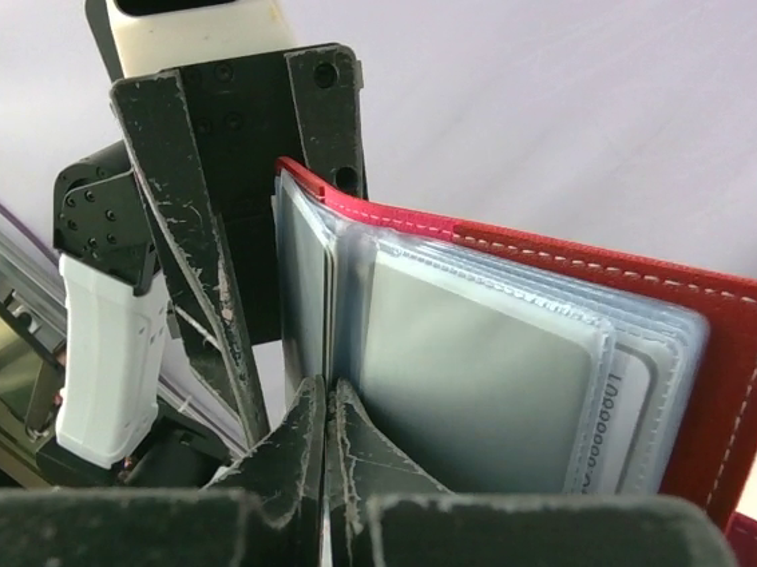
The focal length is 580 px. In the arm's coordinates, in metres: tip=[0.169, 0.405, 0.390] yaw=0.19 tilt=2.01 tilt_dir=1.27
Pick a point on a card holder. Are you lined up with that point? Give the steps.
Card holder: pixel (750, 310)
Going straight down, the gripper lands at: (326, 388)
Offset right in the picture ≈ 0.068 m
Offset up in the picture ≈ -0.062 m (as if seen from straight overhead; perspective puts the point's pixel above the landing spot)
Picture right, in the arm's axes = (cos(yaw), sin(yaw)) = (cos(0.19), sin(0.19)) = (0.982, 0.189)
Picture up, in the arm's axes = (-sin(yaw), cos(yaw)) = (-0.189, 0.982)
Move = offset right · picture right + offset up · picture up = 0.068 · (0.982, 0.189) + (-0.062) · (-0.189, 0.982) = (0.078, -0.048) m
Target = tip + move = (0.169, 0.405) + (0.078, -0.048) = (0.247, 0.357) m
Distance to move = √(0.078² + (-0.048)²) = 0.092 m
Lined up (within 0.02 m)? 0.092 ≥ 0.02, so no
